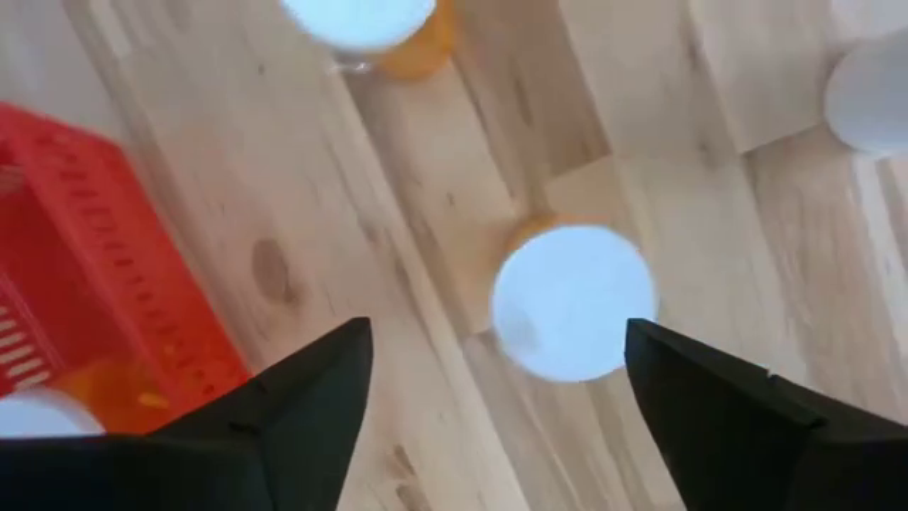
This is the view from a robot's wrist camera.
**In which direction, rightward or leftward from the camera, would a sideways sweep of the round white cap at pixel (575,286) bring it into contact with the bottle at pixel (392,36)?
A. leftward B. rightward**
A

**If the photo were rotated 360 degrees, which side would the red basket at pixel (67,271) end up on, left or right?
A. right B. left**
B

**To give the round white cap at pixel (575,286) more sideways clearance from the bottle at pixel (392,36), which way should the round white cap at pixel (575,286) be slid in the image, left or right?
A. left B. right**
B

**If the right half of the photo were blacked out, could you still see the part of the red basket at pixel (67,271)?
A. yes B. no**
A

